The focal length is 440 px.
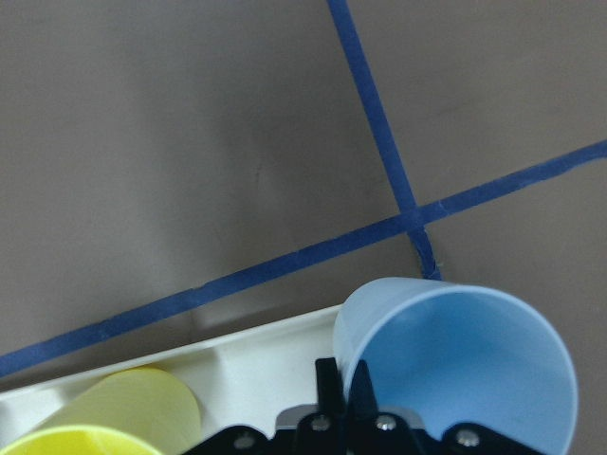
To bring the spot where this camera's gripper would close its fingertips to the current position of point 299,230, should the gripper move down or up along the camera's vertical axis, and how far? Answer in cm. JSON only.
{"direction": "up", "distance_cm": 5.7}

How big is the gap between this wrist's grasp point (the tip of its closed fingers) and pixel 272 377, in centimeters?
7.5

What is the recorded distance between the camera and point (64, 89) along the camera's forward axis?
8.30 inches

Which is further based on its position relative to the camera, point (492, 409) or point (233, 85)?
point (233, 85)

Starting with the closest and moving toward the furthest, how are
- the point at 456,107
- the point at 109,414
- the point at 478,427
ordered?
the point at 478,427 < the point at 109,414 < the point at 456,107

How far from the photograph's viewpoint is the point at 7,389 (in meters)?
0.212

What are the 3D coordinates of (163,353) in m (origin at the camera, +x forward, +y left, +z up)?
(0.219, 0.071, -0.062)

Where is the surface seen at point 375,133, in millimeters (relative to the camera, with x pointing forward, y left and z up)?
(232, -36, 51)

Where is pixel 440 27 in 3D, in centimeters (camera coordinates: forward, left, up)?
(23.5, -7.2, 10.8)

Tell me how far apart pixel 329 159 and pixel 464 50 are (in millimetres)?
95

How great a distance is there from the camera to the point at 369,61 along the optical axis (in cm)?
23.1

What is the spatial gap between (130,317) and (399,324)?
0.136 metres

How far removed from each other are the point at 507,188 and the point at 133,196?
199 millimetres

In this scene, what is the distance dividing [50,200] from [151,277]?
6.0 cm

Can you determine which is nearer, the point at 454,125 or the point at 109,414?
the point at 109,414

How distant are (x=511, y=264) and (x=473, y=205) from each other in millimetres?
41

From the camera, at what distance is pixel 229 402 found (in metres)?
0.224

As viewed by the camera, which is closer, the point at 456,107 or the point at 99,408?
the point at 99,408

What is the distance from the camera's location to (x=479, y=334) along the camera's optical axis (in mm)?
191

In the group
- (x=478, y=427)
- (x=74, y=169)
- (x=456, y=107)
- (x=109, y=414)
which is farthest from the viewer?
(x=456, y=107)

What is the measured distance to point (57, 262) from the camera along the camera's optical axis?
213mm

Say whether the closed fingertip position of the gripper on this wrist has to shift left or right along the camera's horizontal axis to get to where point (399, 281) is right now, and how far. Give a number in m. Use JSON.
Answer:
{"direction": "right", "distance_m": 0.032}

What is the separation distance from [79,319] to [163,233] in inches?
2.30

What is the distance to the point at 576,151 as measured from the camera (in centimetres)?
24.9

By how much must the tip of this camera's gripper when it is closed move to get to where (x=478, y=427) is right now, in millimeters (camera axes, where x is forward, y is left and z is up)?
(-53, -30, 9)

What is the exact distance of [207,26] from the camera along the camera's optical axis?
0.717ft

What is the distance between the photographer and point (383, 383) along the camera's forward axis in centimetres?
21.8
